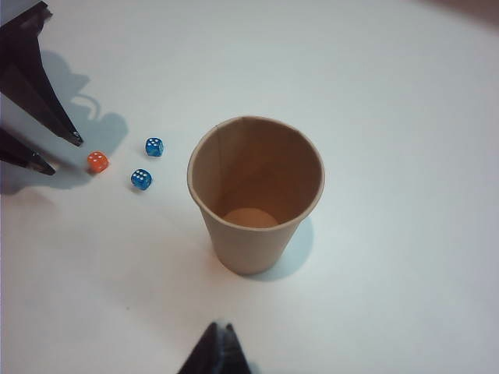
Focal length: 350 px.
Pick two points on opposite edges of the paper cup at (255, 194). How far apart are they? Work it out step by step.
Real size ≈ 7.1 cm
Edges: (192, 151), (299, 224)
Size in pixels = sqrt((299 - 192)^2 + (224 - 151)^2) = 130 px
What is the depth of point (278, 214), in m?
0.271
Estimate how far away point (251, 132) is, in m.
0.221
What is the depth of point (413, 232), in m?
0.285
